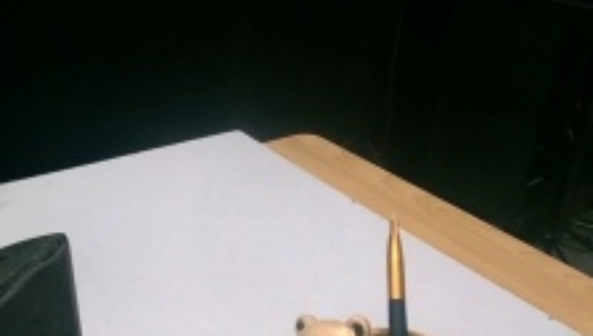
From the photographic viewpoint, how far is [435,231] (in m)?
0.51

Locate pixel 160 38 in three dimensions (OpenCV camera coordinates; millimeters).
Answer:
(-211, -200, 918)

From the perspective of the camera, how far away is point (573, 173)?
1.54 metres

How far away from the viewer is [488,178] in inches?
65.35

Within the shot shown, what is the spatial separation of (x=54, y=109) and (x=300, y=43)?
51.6 centimetres

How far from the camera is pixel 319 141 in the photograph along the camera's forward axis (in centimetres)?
68.6

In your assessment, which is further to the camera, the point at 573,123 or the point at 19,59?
the point at 573,123

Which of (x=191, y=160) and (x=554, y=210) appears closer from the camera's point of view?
(x=191, y=160)

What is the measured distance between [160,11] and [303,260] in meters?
0.60

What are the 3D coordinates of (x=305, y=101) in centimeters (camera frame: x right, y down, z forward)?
(2.1, -13.7, 122.9)

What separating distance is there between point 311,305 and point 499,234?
21.5 centimetres

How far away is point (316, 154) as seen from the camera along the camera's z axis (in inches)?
25.74

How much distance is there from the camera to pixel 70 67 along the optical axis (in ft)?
2.71

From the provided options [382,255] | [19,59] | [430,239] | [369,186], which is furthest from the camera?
[19,59]

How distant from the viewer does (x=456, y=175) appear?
5.659ft

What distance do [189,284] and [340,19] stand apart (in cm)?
93.5

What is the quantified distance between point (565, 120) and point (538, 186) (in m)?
0.22

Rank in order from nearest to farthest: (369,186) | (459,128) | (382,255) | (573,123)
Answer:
(382,255) < (369,186) < (573,123) < (459,128)

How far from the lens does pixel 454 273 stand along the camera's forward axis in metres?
0.42

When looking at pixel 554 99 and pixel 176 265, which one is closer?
pixel 176 265

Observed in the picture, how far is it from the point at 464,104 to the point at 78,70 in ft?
3.66

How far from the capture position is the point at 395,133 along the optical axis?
161.8 centimetres

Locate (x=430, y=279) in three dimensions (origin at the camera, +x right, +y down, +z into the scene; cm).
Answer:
(9.8, 8.1, 41.3)
